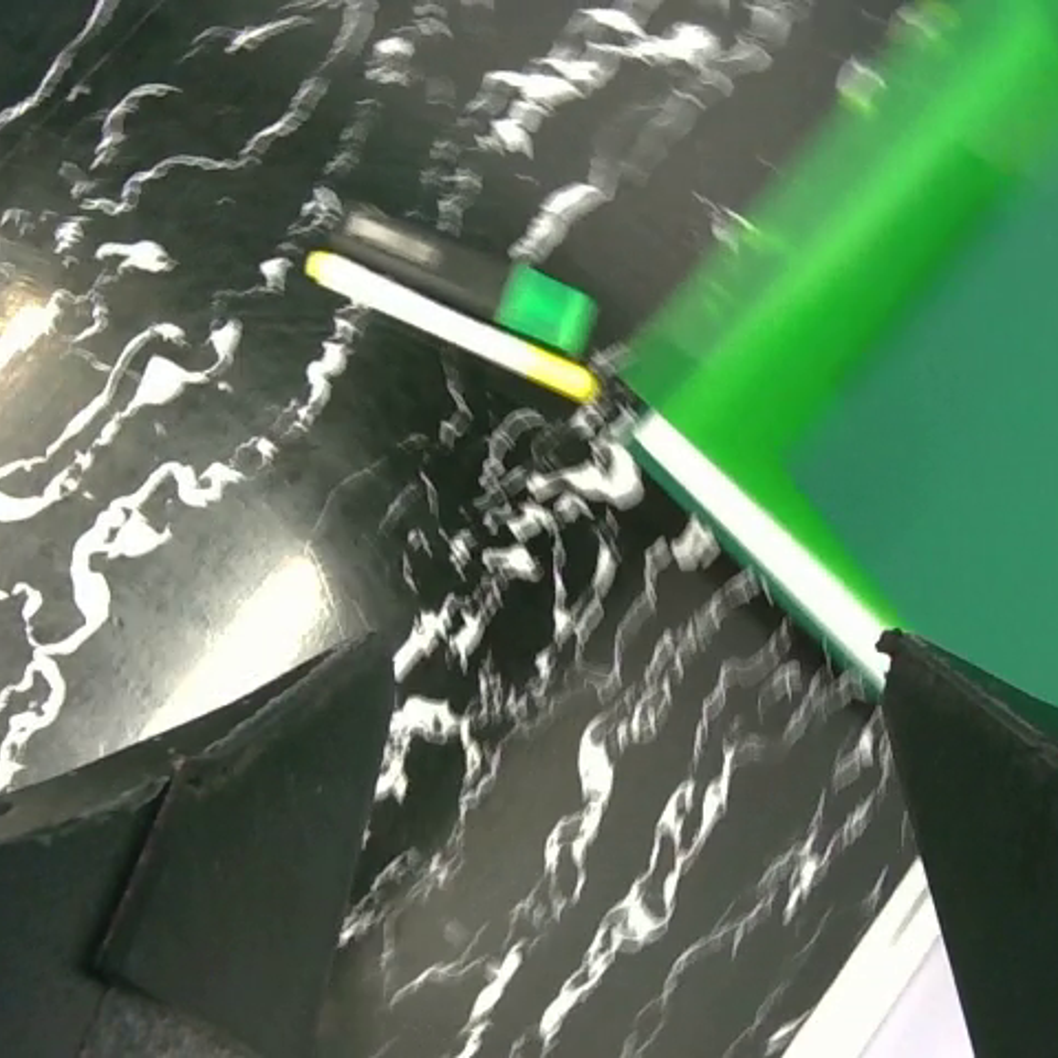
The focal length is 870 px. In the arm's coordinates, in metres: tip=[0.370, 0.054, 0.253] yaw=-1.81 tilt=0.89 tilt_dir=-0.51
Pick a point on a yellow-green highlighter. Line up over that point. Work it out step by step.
Yellow-green highlighter: pixel (446, 329)
Going straight down, the gripper lands at: (472, 570)
Gap right in the picture ≈ -0.010 m
Gap up in the picture ≈ 0.103 m
Picture right, in the arm's axes = (cos(yaw), sin(yaw)) = (cos(-1.81), sin(-1.81)) = (-0.237, -0.972)
Picture up, in the arm's axes = (-sin(yaw), cos(yaw)) = (0.972, -0.237)
Move = gap right · picture right + gap up · picture up = -0.010 · (-0.237, -0.972) + 0.103 · (0.972, -0.237) = (0.102, -0.015) m
New position = tip + move = (0.370, 0.054) + (0.102, -0.015) = (0.472, 0.039) m
Distance to move = √(0.102² + (-0.015)²) = 0.103 m
Lined up before the move (within 0.02 m)? 0.103 ≥ 0.02, so no
